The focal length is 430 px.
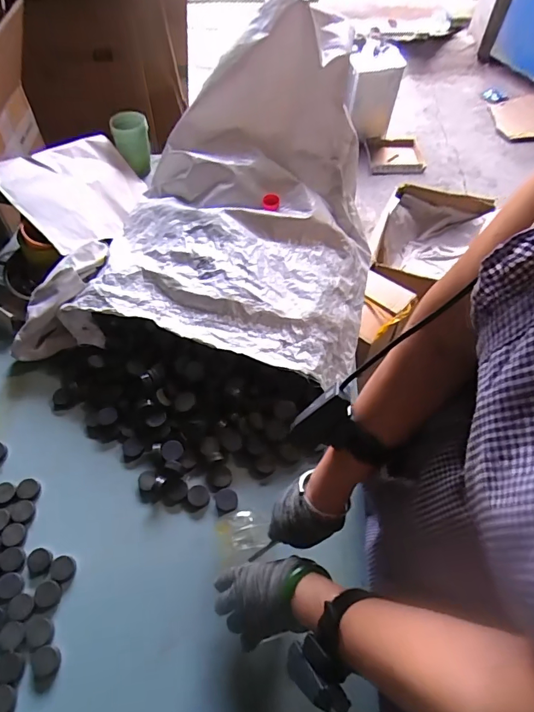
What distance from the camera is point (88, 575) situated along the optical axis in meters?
0.549

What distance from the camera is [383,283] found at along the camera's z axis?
147.9cm

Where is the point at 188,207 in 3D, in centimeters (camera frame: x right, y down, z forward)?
(-15.4, -27.6, 83.9)

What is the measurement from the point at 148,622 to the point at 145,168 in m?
1.030

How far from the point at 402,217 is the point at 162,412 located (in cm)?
155.1

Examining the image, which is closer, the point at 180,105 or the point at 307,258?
the point at 307,258

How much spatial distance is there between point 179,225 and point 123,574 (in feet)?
1.962

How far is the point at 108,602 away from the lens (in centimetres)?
53.4

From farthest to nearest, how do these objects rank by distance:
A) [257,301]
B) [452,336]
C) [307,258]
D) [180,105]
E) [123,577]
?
[180,105], [307,258], [257,301], [123,577], [452,336]

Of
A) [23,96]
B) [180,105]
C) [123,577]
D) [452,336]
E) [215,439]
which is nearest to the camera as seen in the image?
[452,336]

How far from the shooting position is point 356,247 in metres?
0.836

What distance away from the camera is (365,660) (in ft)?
1.094

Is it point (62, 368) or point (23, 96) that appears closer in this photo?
point (62, 368)

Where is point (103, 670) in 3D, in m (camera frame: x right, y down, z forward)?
(-0.207, 0.397, 0.492)

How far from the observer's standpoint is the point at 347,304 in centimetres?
77.8

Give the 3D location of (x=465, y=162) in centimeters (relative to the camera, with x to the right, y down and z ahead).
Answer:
(95.3, -93.2, 235.2)

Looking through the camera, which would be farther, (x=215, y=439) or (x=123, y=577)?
(x=215, y=439)

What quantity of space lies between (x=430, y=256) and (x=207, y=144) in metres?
1.242

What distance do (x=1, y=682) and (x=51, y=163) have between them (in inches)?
36.86

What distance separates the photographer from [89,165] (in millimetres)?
975

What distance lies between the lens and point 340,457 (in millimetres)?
427

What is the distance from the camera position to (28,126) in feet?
3.218

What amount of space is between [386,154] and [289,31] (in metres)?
1.675
